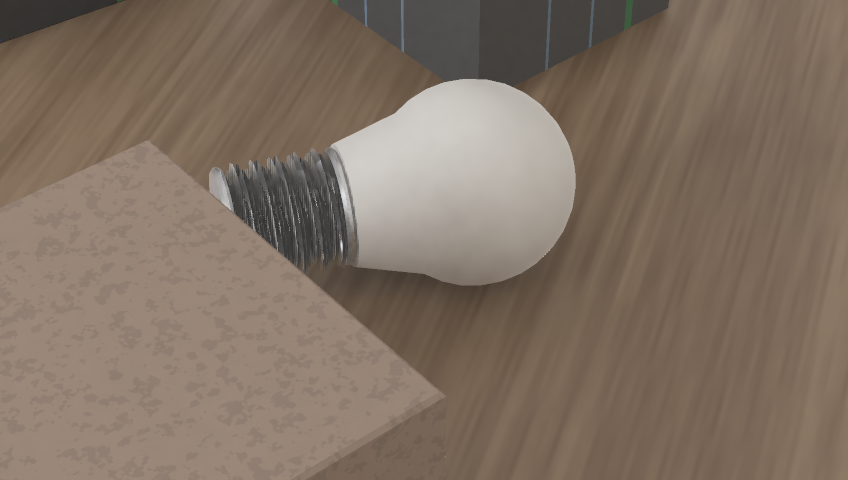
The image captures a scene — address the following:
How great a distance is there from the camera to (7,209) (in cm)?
32.0

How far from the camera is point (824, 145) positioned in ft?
1.447

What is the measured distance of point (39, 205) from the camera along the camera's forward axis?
1.052 feet

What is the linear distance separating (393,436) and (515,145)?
0.108m

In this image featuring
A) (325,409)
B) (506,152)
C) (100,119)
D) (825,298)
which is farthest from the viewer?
(100,119)

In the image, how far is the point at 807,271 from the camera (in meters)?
0.407

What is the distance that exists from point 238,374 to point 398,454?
0.028 m

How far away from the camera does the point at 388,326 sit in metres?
0.394

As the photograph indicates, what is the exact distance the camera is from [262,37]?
47.5 cm

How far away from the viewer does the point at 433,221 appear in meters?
0.378

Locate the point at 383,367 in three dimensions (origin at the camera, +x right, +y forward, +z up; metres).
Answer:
(-0.006, 0.291, -0.020)

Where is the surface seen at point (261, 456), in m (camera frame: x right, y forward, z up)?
(-0.024, 0.277, -0.032)

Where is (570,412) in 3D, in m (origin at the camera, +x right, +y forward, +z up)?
(0.029, 0.375, -0.035)

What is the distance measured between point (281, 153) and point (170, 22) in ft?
0.206

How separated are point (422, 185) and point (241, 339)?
90 millimetres

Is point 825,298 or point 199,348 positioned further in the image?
point 825,298

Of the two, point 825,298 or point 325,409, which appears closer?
point 325,409

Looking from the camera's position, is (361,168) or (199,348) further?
(361,168)

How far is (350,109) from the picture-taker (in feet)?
1.483

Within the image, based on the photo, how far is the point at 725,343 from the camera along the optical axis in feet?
1.281

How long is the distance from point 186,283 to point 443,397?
49 mm

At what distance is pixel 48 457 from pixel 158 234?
0.052 m

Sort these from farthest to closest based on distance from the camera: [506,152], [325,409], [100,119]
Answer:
[100,119] > [506,152] > [325,409]
